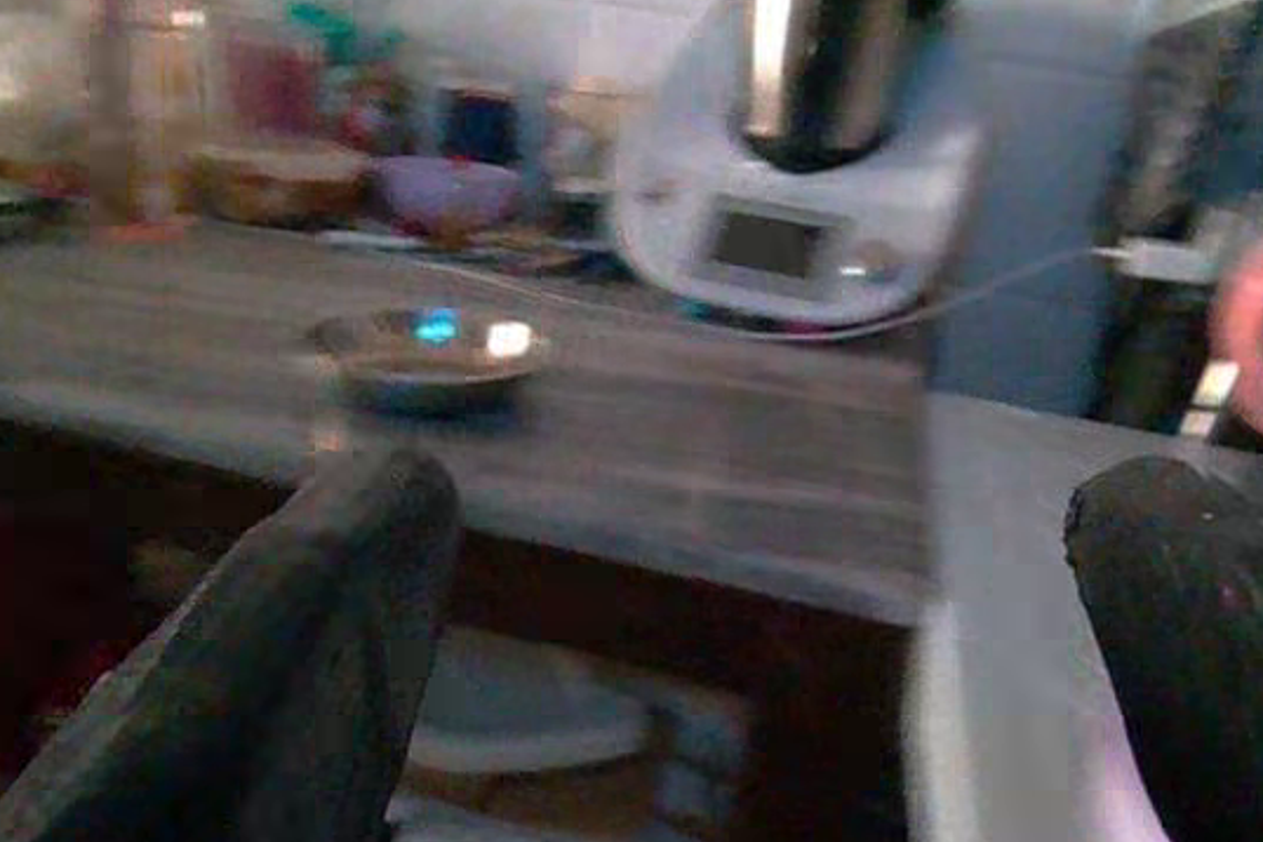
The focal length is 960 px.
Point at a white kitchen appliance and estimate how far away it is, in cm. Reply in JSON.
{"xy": [798, 168], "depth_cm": 80.6}
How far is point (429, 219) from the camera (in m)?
0.915
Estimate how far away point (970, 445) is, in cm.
60.8
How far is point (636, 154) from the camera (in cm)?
83.4
